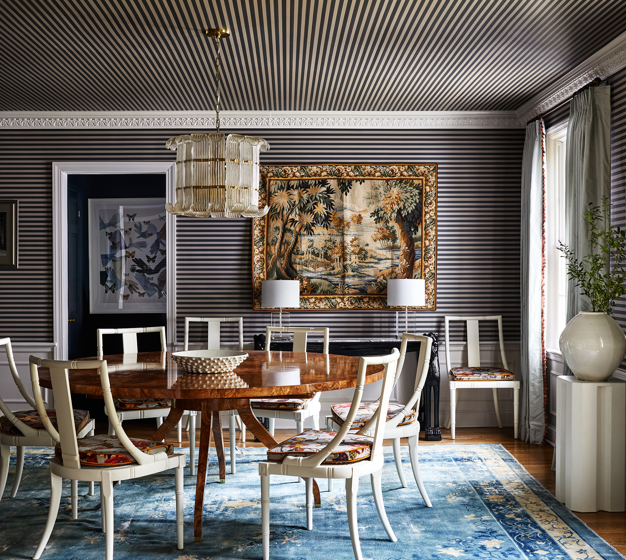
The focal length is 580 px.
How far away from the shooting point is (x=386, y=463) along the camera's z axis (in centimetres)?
430

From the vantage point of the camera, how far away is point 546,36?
3680 millimetres

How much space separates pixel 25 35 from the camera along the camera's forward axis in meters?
3.58

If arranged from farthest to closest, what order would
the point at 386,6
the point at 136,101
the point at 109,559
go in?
1. the point at 136,101
2. the point at 386,6
3. the point at 109,559

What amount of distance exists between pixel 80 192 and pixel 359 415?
13.6 ft

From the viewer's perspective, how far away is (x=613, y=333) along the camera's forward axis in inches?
133

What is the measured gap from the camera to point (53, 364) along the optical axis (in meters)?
2.50

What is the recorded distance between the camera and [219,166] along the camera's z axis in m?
3.33

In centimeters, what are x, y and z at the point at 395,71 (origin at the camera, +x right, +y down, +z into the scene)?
(61, -154, 434)

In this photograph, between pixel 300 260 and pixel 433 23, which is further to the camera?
pixel 300 260

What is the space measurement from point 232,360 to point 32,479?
1916 millimetres

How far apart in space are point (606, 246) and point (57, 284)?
4603mm

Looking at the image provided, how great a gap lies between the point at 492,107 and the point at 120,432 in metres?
4.29

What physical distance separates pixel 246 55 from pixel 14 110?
263 centimetres

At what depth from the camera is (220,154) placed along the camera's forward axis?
3.33 m

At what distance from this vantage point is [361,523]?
3211mm

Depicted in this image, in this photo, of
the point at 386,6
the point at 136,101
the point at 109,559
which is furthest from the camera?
the point at 136,101

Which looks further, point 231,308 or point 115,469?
point 231,308

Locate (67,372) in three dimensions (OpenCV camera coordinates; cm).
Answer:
(-113, 43, 269)

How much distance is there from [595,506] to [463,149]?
3342mm

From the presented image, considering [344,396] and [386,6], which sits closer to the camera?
[386,6]

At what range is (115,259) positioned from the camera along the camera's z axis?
6.15 m

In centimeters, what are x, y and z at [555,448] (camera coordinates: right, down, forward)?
(149, 103, 360)
